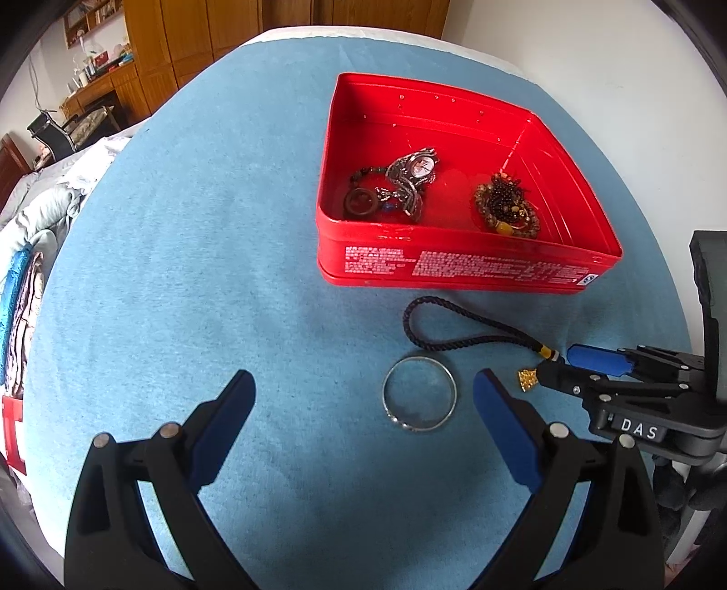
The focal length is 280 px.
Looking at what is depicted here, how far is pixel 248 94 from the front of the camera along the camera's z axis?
317 millimetres

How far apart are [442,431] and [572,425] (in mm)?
119

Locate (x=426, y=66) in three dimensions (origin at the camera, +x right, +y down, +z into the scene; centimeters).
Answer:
(13.2, -50.0, 43.3)

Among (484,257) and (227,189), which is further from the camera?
(227,189)

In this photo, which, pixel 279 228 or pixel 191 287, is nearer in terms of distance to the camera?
pixel 191 287

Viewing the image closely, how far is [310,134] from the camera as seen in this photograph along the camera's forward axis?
268 millimetres

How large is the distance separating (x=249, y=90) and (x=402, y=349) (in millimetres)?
447

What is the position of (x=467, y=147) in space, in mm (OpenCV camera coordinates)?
(126, -186, 287)

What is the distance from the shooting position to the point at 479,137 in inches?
11.68

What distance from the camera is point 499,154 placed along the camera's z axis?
0.291 meters

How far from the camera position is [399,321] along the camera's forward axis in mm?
186

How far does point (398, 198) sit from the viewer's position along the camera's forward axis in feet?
0.746

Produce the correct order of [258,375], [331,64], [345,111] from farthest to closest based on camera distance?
[331,64]
[345,111]
[258,375]

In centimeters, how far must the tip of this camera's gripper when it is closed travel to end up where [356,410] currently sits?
4.3

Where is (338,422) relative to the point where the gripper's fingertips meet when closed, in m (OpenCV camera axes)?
(-0.015, 0.038, 0.024)

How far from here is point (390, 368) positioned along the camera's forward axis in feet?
0.563

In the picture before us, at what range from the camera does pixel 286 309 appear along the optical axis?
0.596 feet

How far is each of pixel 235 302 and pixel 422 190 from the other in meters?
0.188

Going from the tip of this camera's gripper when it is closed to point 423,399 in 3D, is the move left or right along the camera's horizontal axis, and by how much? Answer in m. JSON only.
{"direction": "right", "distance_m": 0.037}

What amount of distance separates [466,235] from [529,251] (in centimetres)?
5.0

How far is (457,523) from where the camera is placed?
0.129m

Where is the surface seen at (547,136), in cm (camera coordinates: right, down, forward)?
(21.4, -19.2, 23.3)

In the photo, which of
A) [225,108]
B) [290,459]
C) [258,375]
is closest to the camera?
[290,459]

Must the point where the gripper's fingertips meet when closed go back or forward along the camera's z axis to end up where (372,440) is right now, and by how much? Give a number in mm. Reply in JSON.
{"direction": "forward", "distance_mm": 21}

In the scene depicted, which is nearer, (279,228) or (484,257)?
(484,257)

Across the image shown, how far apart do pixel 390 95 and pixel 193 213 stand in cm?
24.2

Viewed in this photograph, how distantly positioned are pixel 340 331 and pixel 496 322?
11.3cm
